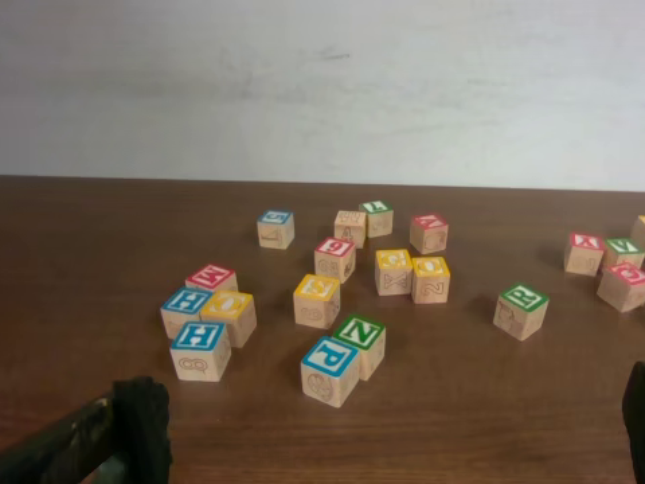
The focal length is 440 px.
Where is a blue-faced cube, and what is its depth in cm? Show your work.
Position in the image: (200, 350)
Endpoints: (200, 321), (200, 381)
Apparent span = 381 − 321 = 60 px
True span ≈ 4.1 cm
Depth = focal length × true span / apparent span = 440 × 4.1 / 60 = 30.1 cm
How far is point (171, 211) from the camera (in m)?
0.532
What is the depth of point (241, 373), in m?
0.315
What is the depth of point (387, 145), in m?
0.595
